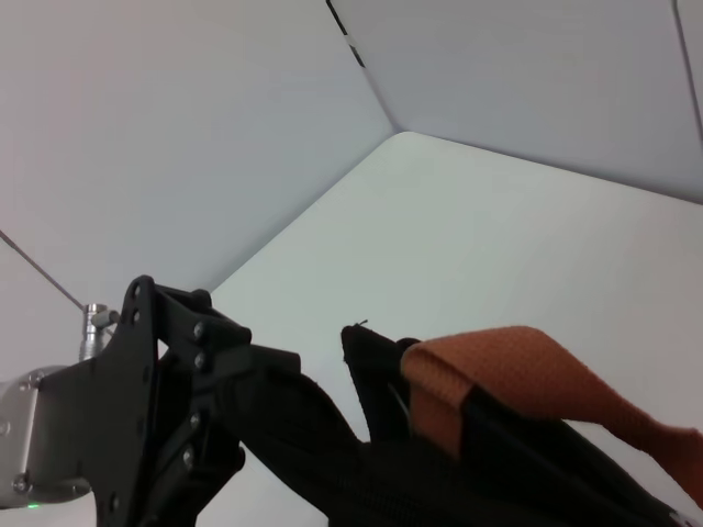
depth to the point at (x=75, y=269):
0.657 m
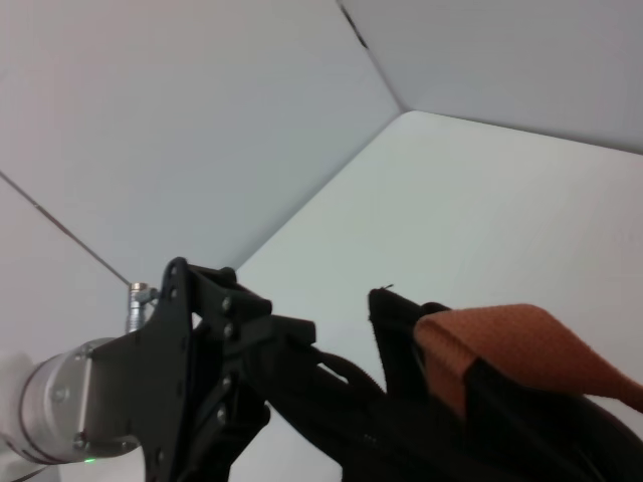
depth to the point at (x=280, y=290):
0.664 m
